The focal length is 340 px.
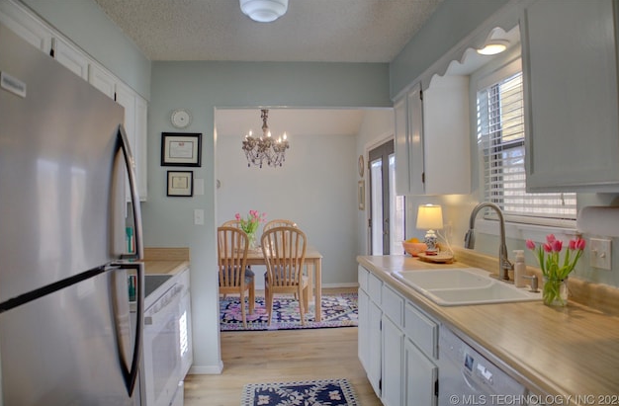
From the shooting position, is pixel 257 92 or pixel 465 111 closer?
pixel 465 111

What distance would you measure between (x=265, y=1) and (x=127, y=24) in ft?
3.28

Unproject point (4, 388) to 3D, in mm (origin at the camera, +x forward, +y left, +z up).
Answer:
(664, 591, -360)

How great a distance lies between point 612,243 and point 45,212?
179cm

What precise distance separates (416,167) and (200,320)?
2010 mm

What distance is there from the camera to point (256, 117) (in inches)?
186

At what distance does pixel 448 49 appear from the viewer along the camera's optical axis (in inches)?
74.7

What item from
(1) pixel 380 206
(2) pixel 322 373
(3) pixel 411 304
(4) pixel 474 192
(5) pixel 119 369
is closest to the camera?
(5) pixel 119 369

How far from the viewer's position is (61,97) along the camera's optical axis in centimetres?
85

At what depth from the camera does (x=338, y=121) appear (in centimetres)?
491

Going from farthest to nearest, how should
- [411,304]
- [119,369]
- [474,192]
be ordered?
[474,192] > [411,304] > [119,369]

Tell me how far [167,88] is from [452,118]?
2.13 meters

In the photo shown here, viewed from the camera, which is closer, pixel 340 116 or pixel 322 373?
pixel 322 373

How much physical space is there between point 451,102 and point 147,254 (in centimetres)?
245

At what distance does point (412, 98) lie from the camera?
233 centimetres

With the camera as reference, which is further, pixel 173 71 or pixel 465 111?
pixel 173 71

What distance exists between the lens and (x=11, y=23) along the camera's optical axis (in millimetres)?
1291

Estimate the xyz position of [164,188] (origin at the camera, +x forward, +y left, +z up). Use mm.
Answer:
(2705, 1141, 117)

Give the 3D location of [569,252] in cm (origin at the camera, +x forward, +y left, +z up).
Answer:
(134, -101, -19)

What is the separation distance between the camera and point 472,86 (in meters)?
2.15

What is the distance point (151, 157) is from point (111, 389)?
202 cm

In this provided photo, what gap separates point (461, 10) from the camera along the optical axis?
1748 mm

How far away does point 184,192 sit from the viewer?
8.85 ft
